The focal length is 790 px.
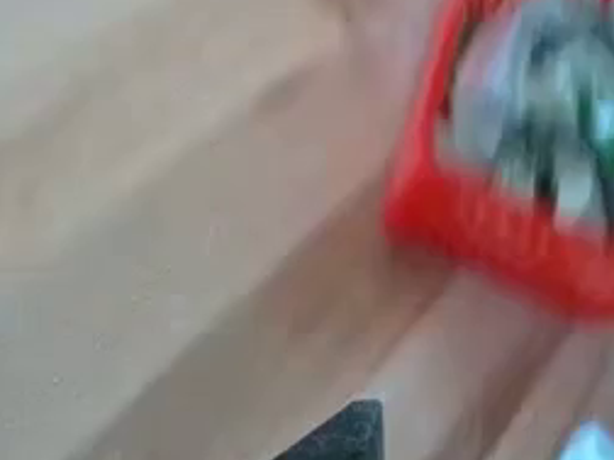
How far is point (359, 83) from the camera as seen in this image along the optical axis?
0.28 metres

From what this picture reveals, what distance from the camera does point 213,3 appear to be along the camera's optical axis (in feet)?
0.90

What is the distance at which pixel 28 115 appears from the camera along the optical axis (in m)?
0.23

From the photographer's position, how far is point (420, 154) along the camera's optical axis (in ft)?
0.70

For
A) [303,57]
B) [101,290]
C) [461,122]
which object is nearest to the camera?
[101,290]

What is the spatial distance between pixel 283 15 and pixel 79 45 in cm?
6.9

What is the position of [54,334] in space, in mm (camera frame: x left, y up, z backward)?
(62, -27, -209)

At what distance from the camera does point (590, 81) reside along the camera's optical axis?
26.3cm

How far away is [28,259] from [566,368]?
0.17 m

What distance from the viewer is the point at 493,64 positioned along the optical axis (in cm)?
26.1

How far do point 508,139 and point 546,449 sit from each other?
0.328 feet

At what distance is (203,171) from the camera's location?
245 mm

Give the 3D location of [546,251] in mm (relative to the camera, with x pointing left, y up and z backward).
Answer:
(-70, -6, -224)

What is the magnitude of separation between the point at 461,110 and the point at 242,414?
117 millimetres

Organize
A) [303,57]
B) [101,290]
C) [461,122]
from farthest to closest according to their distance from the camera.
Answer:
1. [303,57]
2. [461,122]
3. [101,290]

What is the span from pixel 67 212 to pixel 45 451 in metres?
0.06

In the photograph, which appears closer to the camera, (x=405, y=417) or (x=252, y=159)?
(x=405, y=417)

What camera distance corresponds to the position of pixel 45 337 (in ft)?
0.68

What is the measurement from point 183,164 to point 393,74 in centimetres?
8.9

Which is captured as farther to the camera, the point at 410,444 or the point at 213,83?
the point at 213,83

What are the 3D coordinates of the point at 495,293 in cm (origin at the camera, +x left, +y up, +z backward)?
(-6.4, -2.1, -26.0)

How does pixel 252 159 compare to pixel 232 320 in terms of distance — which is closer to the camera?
pixel 232 320

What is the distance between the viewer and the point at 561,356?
0.842ft
